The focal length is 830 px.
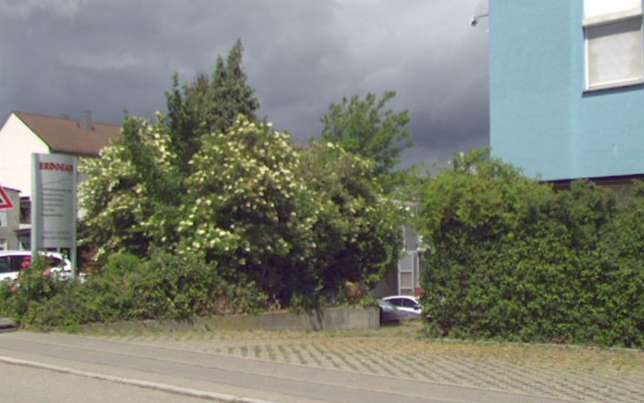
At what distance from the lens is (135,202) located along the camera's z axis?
22255 mm

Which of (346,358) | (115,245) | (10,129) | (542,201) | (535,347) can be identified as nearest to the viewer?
(346,358)

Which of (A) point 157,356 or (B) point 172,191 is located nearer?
(A) point 157,356

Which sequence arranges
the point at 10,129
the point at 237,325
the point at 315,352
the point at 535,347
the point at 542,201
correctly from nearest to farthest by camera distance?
the point at 315,352 → the point at 535,347 → the point at 542,201 → the point at 237,325 → the point at 10,129

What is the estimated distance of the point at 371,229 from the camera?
22446mm

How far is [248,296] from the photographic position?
18.8 meters

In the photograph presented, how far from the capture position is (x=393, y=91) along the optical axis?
55971 mm

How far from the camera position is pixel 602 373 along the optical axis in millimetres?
10129

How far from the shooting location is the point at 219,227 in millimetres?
18913

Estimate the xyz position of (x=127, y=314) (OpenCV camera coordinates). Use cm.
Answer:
(-383, 217, 1619)

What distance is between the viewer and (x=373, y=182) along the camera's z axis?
77.5ft

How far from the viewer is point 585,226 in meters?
15.2

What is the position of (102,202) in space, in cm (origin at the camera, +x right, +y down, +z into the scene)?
(-624, 4, 2336)

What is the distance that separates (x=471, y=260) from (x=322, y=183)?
19.1 ft

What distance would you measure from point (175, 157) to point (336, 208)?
5243mm

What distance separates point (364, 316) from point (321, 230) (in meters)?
2.89

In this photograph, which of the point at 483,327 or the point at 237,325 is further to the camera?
the point at 237,325

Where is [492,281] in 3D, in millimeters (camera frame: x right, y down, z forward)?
(3352, 1535, 16301)

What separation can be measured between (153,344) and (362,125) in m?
42.7

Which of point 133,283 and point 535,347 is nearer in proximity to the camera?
point 535,347

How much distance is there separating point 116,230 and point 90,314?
301 inches

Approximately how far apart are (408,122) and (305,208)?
3700 centimetres

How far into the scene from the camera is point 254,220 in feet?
63.1
